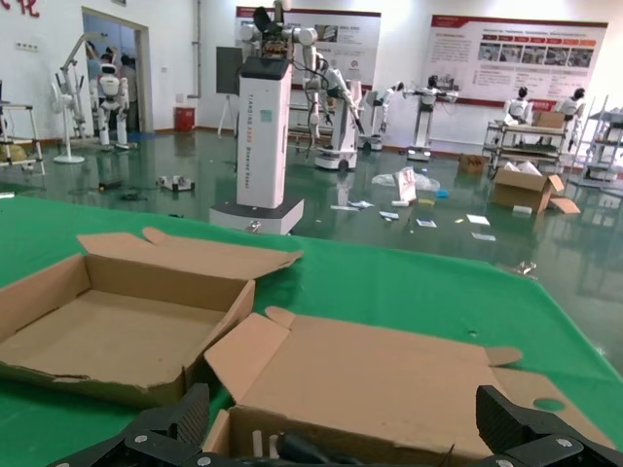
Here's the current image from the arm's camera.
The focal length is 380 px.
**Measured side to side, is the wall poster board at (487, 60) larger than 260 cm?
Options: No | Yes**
No

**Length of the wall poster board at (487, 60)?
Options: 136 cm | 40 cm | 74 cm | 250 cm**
250 cm

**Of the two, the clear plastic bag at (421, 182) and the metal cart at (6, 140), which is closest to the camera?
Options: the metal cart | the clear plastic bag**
the metal cart

